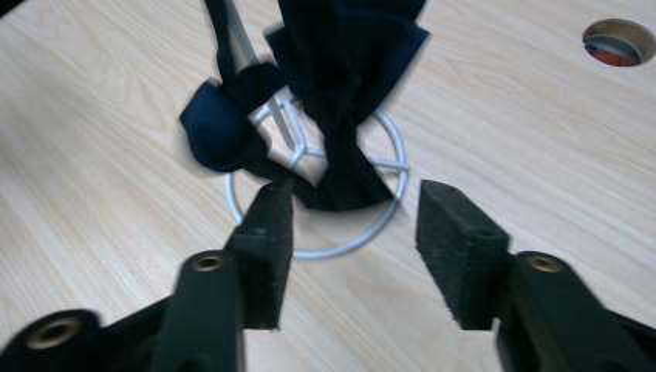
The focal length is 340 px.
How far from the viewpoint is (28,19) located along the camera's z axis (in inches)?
15.27

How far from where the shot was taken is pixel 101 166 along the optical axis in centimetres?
28.7

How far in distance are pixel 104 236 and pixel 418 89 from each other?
27.2 centimetres

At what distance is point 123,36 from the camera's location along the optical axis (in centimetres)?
35.1

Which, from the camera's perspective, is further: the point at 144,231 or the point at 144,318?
the point at 144,231

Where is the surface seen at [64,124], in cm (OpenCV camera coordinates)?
(-24.8, -5.7, 31.4)

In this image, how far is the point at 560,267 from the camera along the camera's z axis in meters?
0.07

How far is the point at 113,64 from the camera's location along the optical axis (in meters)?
0.34

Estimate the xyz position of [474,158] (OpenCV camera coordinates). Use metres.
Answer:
(0.105, -0.019, 0.239)

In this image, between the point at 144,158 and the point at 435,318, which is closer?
the point at 435,318

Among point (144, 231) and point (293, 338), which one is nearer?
point (293, 338)

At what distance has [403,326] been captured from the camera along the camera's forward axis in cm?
20.3

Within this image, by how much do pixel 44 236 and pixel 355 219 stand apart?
25.0 cm

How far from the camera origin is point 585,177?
0.22 m

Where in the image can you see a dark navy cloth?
(348, 64)

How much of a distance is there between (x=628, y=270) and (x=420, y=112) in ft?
0.54

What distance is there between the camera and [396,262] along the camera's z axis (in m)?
0.22

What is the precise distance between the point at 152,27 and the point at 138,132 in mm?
131
